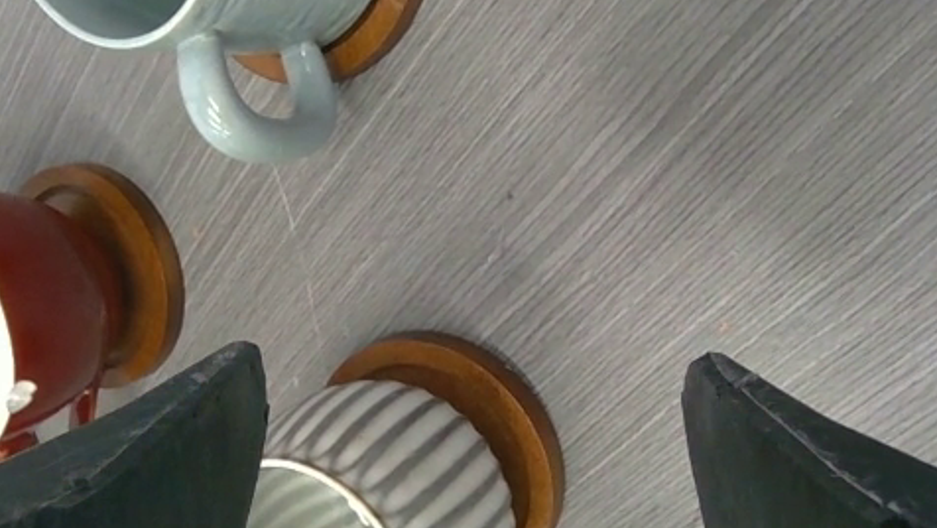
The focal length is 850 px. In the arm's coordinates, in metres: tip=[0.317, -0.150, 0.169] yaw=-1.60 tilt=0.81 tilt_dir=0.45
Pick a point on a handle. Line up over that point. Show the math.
Handle: at (258, 138)
Going straight down, the gripper lands at: (679, 246)
Error right in the picture ~ -0.115 m
Error up in the picture ~ 0.038 m
Picture right, in the arm's axes = (cos(yaw), sin(yaw)) = (cos(-1.60), sin(-1.60)) = (-0.029, -1.000)
Picture up, in the arm's axes = (-sin(yaw), cos(yaw)) = (1.000, -0.029)
Move = error right * picture right + error up * picture up = -0.115 * (-0.029, -1.000) + 0.038 * (1.000, -0.029) = (0.041, 0.114) m
Target = tip + move = (0.317, -0.150) + (0.041, 0.114) = (0.358, -0.036) m
Length of the move = sqrt(0.041**2 + 0.114**2) = 0.121 m
Lined up to begin with (within 0.02 m)? 0.121 >= 0.02, so no
